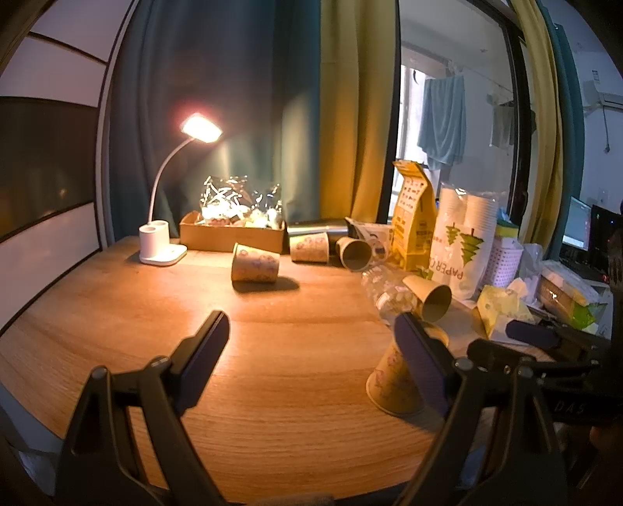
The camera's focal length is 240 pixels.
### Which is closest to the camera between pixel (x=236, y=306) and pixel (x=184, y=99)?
pixel (x=236, y=306)

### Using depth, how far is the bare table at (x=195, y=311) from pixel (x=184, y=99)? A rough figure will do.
52 centimetres

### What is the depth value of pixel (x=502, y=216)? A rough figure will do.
42 centimetres

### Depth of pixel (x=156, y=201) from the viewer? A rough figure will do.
53 centimetres

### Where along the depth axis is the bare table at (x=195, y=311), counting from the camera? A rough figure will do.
32 centimetres

